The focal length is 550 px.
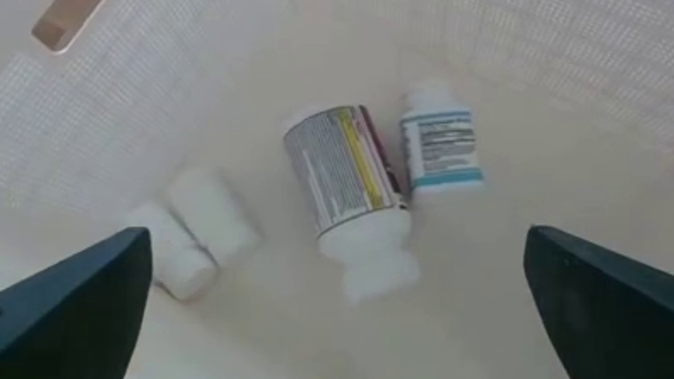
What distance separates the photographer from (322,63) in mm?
444

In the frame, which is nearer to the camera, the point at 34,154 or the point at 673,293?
the point at 673,293

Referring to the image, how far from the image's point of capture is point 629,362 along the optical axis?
0.084 metres

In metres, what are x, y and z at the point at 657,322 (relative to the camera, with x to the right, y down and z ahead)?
(0.044, 0.018, 0.078)

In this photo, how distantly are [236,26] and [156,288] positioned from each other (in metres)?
0.207

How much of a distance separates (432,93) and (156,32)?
0.200 metres

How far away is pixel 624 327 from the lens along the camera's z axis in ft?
0.279

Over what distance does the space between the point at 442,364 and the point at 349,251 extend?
9.9 centimetres

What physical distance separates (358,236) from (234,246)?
102mm

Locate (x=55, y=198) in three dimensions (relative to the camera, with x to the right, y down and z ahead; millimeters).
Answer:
(-174, 6, 331)

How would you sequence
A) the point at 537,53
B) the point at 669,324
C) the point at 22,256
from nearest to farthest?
the point at 669,324 → the point at 22,256 → the point at 537,53

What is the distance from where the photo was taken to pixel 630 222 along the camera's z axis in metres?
0.384

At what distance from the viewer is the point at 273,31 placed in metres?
0.448

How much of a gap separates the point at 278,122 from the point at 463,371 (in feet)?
0.740

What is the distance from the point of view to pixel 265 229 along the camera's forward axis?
16.63 inches

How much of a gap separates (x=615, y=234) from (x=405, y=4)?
0.214m

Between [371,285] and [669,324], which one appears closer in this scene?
[669,324]

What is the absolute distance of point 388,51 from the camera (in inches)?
17.27

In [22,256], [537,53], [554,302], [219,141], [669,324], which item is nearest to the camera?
[669,324]

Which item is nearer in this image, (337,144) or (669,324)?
(669,324)

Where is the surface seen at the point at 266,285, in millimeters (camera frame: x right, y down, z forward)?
(-53, 71, 416)

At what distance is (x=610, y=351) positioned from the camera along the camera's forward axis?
88 millimetres

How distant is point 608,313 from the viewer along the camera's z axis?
0.088 m
